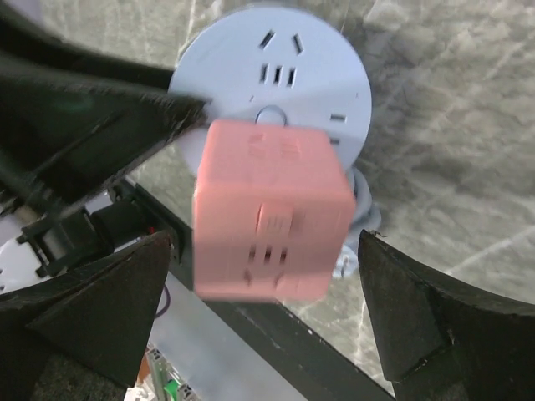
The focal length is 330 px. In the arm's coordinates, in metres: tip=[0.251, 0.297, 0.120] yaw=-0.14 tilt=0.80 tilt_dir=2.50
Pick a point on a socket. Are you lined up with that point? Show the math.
Socket: at (276, 67)
Spot straight below the gripper: (262, 239)
Gap right in the image ≈ -0.023 m, ignoring height (the point only appears right of the landing spot because of the viewpoint)
Gap up in the image ≈ 0.068 m
Image right, in the arm's axes = (cos(yaw), sin(yaw)) = (cos(-0.14), sin(-0.14)) = (0.990, -0.140)
Image up, in the arm's axes = (-sin(yaw), cos(yaw)) = (0.140, 0.990)
Move = gap right × image right + gap up × image up = -0.023 × (0.990, -0.140) + 0.068 × (0.140, 0.990) = (-0.013, 0.071) m
New position = tip + move = (0.251, 0.297) + (-0.013, 0.071) = (0.238, 0.368) m
Distance to move = √((-0.013)² + 0.071²) = 0.072 m
Lined up (within 0.02 m)? 0.072 ≥ 0.02, so no
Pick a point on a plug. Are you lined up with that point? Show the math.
Plug: at (267, 221)
Spot straight below the gripper: (262, 239)
Gap right in the image ≈ 0.018 m
Gap up in the image ≈ 0.025 m
Image right, in the arm's axes = (cos(yaw), sin(yaw)) = (cos(-0.14), sin(-0.14)) = (0.990, -0.140)
Image up, in the arm's axes = (-sin(yaw), cos(yaw)) = (0.140, 0.990)
Move = gap right × image right + gap up × image up = 0.018 × (0.990, -0.140) + 0.025 × (0.140, 0.990) = (0.021, 0.022) m
New position = tip + move = (0.251, 0.297) + (0.021, 0.022) = (0.272, 0.319) m
Distance to move = √(0.021² + 0.022²) = 0.030 m
Lined up (within 0.02 m)? 0.030 ≥ 0.02, so no
